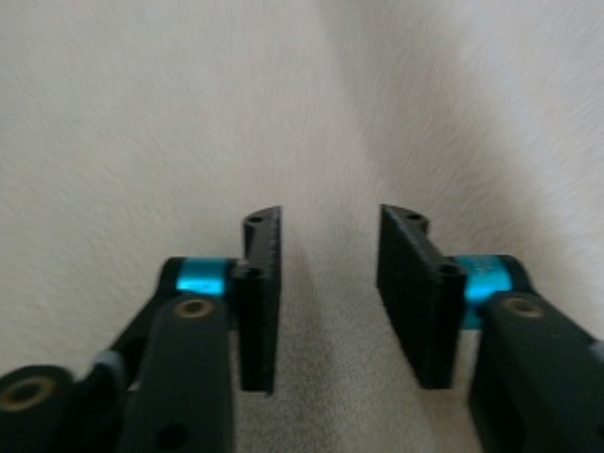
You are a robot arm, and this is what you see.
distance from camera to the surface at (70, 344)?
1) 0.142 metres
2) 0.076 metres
1
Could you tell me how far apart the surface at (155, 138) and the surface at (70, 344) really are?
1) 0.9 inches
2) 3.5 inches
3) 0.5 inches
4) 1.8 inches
2
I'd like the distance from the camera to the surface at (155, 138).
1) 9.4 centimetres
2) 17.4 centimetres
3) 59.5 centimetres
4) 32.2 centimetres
2
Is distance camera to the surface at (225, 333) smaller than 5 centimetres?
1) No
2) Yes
1
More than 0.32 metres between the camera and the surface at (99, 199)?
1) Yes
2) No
2
